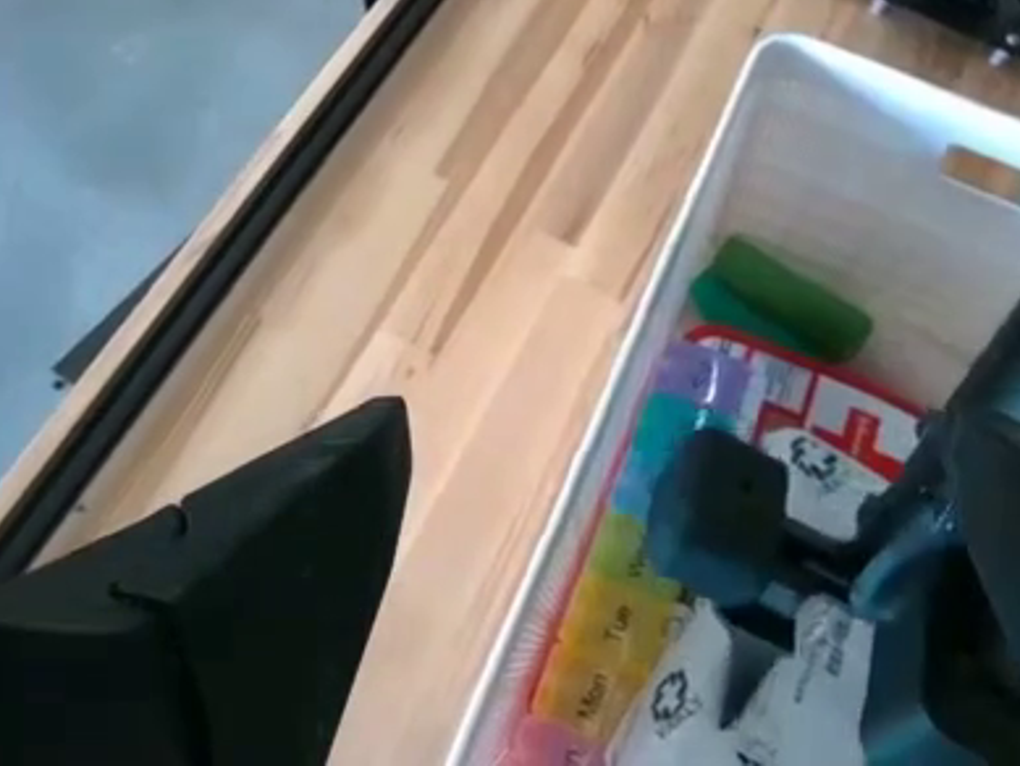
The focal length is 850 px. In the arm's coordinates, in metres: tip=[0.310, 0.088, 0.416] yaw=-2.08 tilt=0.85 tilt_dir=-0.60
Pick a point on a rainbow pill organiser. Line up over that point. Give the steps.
Rainbow pill organiser: pixel (625, 612)
Where the gripper would land: (574, 667)
Offset right in the image ≈ 0.024 m
Offset up in the image ≈ 0.023 m
Image right, in the arm's axes = (cos(yaw), sin(yaw)) = (cos(-2.08), sin(-2.08)) = (-0.487, -0.873)
Image up, in the arm's axes = (-sin(yaw), cos(yaw)) = (0.873, -0.487)
Move = offset right × image right + offset up × image up = 0.024 × (-0.487, -0.873) + 0.023 × (0.873, -0.487) = (0.008, -0.032) m
Target = tip + move = (0.310, 0.088) + (0.008, -0.032) = (0.318, 0.056) m
Distance to move = √(0.008² + (-0.032)²) = 0.033 m
Lined up before the move (within 0.02 m)? 0.033 ≥ 0.02, so no
